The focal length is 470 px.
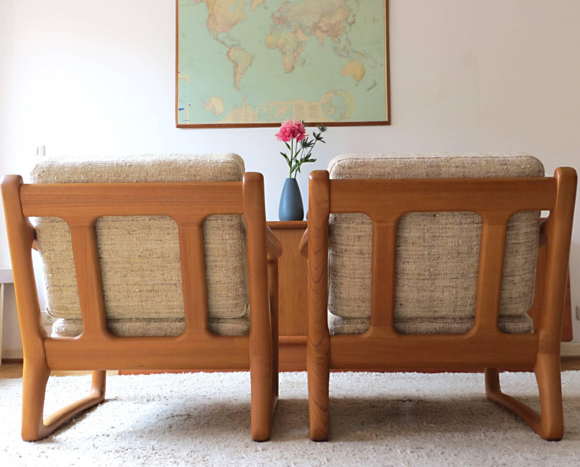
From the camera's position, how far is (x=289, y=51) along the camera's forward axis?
2.61 metres

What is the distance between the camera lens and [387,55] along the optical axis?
102 inches

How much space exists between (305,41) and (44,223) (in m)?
1.94

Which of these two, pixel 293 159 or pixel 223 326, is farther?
pixel 293 159

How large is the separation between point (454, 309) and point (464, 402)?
516 millimetres

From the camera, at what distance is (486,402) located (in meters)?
1.48

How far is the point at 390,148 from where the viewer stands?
8.48 ft

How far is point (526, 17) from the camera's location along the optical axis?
8.39 feet

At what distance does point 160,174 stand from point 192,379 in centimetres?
104

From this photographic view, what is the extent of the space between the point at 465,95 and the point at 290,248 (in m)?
1.36

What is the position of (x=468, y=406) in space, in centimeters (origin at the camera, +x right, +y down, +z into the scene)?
(55, 54, 144)

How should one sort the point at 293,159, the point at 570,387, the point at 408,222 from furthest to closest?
the point at 293,159, the point at 570,387, the point at 408,222

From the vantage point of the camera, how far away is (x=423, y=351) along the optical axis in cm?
114

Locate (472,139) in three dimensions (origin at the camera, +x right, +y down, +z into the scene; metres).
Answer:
(1.00, -0.52, 2.56)

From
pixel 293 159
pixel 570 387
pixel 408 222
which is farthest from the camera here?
pixel 293 159

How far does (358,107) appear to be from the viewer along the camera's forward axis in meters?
2.58

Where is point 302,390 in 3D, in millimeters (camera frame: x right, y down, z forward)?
(46, 568, 1684)

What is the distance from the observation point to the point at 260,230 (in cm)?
109

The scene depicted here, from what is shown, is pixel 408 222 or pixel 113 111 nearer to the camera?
pixel 408 222

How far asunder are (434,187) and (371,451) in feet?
2.07

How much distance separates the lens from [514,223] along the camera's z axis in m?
1.10

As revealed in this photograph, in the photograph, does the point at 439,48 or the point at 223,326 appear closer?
the point at 223,326

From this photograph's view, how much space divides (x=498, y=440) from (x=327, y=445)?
1.40ft
